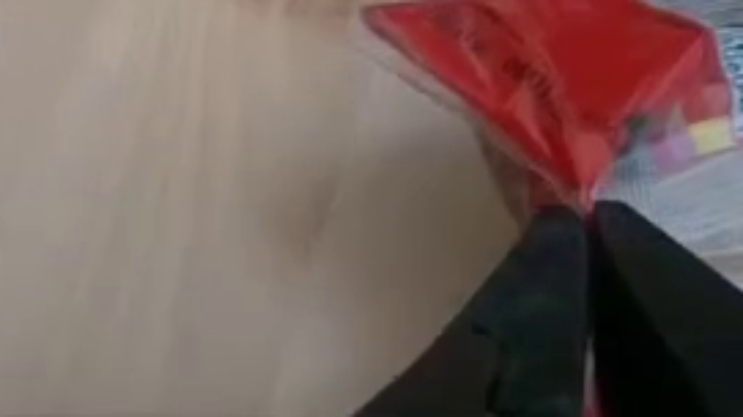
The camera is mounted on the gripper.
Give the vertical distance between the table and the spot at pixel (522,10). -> Approximately 28 mm.
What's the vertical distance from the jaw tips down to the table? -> Approximately 38 mm.
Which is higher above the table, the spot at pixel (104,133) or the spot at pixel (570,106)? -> The spot at pixel (570,106).
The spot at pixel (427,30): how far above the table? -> Approximately 25 mm.
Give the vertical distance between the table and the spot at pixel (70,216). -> Approximately 0 mm.
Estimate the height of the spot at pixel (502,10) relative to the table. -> Approximately 28 mm.
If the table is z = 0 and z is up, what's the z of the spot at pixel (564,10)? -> Approximately 29 mm.
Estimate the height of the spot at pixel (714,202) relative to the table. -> Approximately 27 mm.
